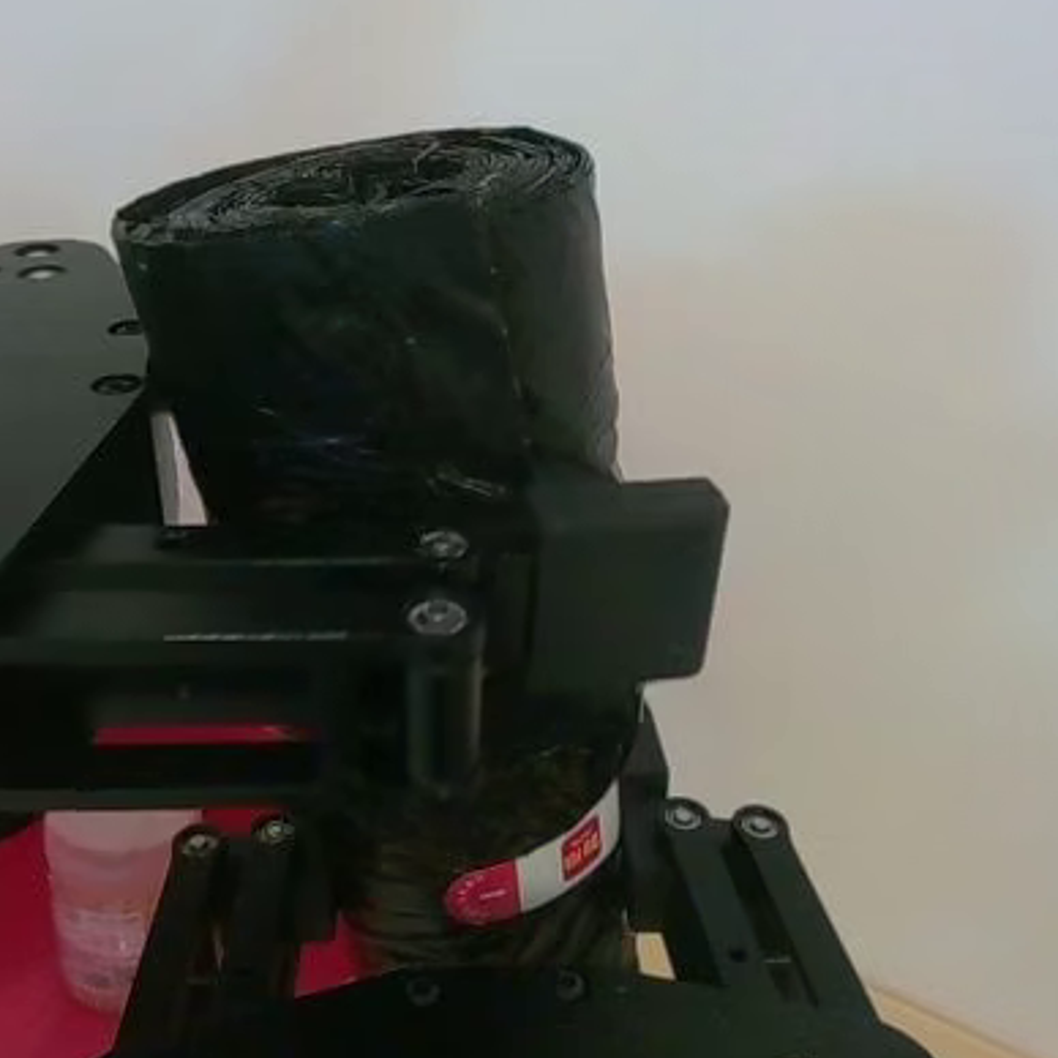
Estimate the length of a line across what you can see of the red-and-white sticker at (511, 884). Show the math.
True size ≈ 2.5 cm
Opposite edges: (453, 920), (619, 820)
Size in pixels = sqrt((619 - 453)^2 + (920 - 820)^2) = 194 px
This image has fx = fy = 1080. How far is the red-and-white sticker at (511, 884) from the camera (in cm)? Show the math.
Distance from the camera = focal length * true size / size in pixels = 1080 * 2.5 / 194 = 13.9 cm
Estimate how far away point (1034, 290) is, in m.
0.24
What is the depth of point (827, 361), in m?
0.27
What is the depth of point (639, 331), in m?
0.30
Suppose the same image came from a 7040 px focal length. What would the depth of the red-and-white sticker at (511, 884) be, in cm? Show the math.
Distance from the camera = focal length * true size / size in pixels = 7040 * 2.5 / 194 = 90.7 cm
